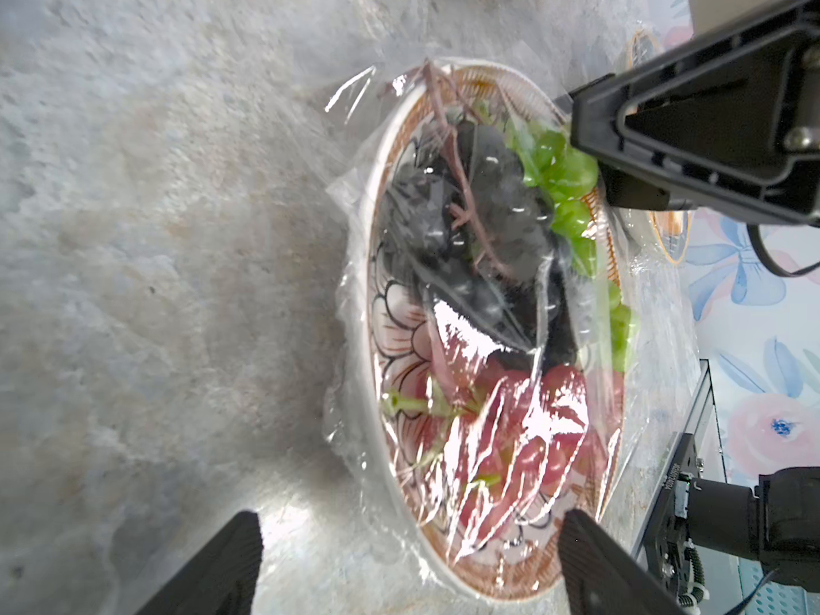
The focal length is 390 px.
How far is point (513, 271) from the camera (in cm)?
13.8
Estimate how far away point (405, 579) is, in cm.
15.0
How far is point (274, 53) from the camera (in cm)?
12.8
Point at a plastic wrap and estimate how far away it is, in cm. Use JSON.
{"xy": [480, 425], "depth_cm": 12.3}
